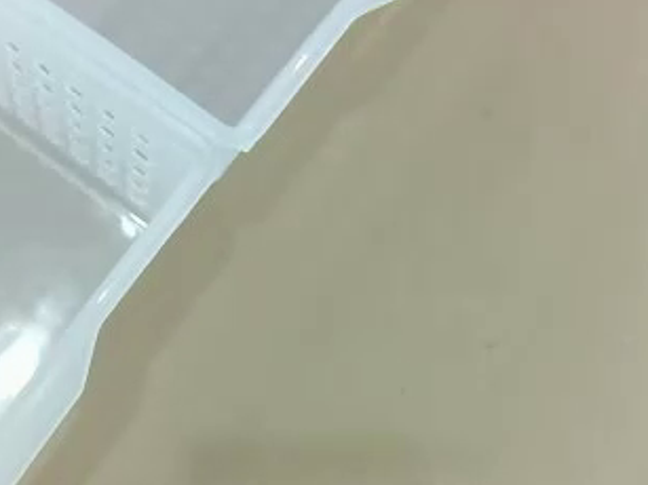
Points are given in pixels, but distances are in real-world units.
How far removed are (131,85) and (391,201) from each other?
0.119 m

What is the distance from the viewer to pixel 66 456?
0.791ft

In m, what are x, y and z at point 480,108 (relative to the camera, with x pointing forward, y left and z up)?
(0.306, -0.064, 0.055)

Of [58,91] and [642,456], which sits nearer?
[58,91]

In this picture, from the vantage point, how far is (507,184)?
0.986 feet

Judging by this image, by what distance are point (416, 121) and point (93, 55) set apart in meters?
0.139

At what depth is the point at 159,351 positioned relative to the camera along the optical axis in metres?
0.257

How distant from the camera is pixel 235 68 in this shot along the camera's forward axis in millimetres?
282

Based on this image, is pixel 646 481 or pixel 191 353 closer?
pixel 191 353

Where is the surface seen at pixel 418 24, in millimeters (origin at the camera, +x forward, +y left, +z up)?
(309, -40, 91)

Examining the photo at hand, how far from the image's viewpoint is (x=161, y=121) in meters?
0.204

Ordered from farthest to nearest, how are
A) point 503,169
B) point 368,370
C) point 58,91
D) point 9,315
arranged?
1. point 503,169
2. point 368,370
3. point 9,315
4. point 58,91

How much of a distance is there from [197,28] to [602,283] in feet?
0.621

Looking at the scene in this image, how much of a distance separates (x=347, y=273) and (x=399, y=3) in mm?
118

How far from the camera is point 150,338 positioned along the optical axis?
257mm

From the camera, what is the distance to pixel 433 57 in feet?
1.006

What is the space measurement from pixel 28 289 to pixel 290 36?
0.136 metres

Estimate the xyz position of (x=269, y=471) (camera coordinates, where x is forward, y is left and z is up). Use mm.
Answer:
(255, 18, -78)

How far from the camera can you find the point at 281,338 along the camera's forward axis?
267mm

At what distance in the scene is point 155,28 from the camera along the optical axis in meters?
0.279

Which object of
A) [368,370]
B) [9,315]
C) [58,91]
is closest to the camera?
[58,91]

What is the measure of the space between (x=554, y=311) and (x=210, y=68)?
161mm
